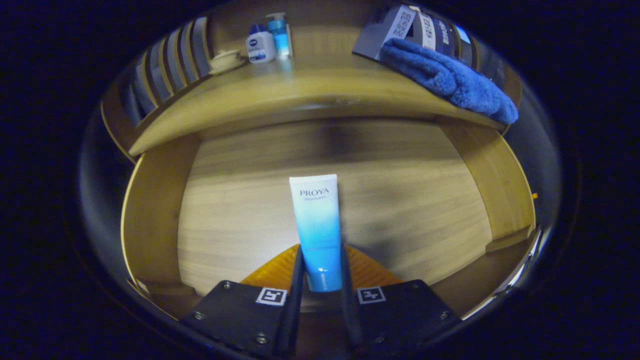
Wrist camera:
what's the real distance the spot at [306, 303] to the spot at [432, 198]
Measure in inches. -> 8.1 inches.
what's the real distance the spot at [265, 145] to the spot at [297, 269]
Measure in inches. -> 7.8 inches.
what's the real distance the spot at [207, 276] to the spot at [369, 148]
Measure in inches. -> 11.5 inches.
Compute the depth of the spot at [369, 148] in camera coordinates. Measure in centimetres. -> 22.0 centimetres.
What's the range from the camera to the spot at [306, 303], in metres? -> 0.122 metres.
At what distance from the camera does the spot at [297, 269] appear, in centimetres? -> 9.9 centimetres.
